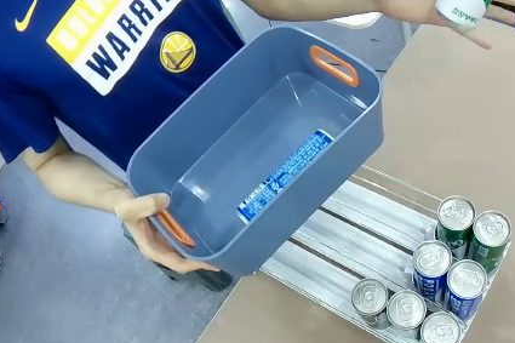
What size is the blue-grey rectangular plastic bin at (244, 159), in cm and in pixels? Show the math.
Actual span ~ 31.0 cm
Edge pixels: (167, 239), (349, 56)
Span in the image = sqrt((349 - 167)**2 + (239 - 56)**2) = 258 px
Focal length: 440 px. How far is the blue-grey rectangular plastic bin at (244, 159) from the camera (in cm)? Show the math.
Depth = focal length * actual span / span in the image = 440 * 31.0 / 258 = 52.9 cm
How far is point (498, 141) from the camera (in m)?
0.73
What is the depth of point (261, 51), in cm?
55.9
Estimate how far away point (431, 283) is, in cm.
55.3
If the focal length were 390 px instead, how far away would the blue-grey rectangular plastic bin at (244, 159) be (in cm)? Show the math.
Depth = focal length * actual span / span in the image = 390 * 31.0 / 258 = 46.9 cm
